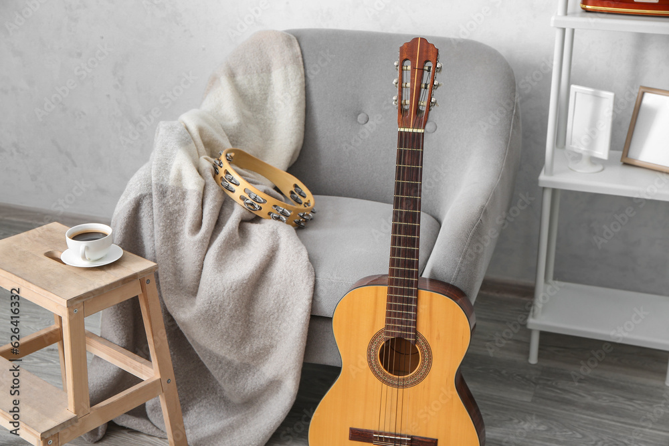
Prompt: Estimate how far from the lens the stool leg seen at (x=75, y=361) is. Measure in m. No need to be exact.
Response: 1.9 m

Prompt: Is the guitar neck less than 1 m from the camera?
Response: no

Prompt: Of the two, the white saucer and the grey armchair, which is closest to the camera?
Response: the white saucer

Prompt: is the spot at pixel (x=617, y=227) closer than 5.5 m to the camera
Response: yes

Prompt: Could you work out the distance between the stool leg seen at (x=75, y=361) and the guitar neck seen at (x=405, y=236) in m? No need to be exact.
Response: 0.7 m

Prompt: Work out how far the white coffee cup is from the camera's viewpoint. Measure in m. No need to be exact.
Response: 2.0 m

